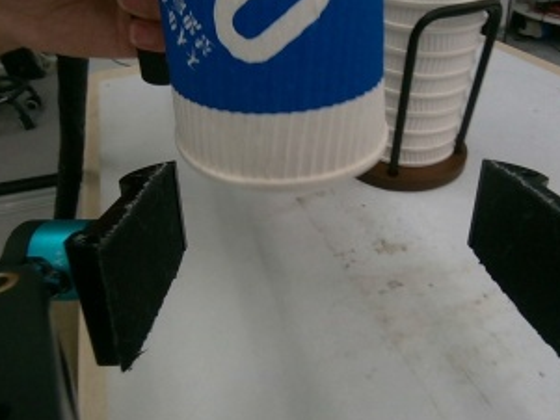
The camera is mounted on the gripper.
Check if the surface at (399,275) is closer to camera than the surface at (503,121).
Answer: yep
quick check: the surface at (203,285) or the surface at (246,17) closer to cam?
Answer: surface at (246,17)
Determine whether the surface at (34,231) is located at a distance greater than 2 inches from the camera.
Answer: yep
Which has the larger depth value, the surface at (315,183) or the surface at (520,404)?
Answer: surface at (520,404)
